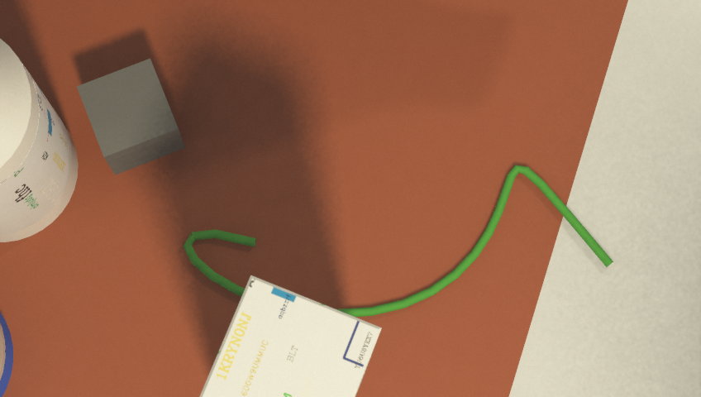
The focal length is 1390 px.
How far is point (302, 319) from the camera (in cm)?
38.1
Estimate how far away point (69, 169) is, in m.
0.557
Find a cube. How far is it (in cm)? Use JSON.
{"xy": [131, 117], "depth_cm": 54.8}
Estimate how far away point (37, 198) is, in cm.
53.2
